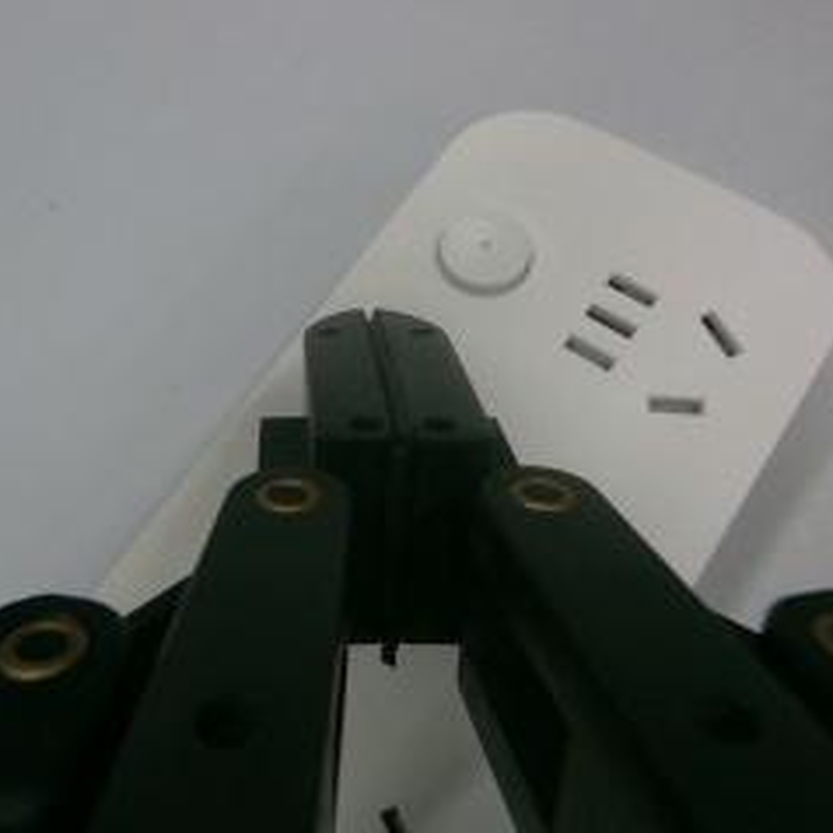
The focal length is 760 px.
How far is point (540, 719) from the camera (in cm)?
6.7
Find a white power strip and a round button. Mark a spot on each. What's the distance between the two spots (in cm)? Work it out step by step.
White power strip: at (631, 299), depth: about 11.8 cm
Round button: at (481, 243), depth: about 12.2 cm
Gap in the image plane: about 2.5 cm
Depth gap = 12.2 - 11.8 = 0.4 cm
Total distance = sqrt(gap in the image plane^2 + depth gap^2) = sqrt(2.5^2 + 0.4^2) = 2.5 cm
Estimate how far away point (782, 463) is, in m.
0.137
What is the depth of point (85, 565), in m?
0.144
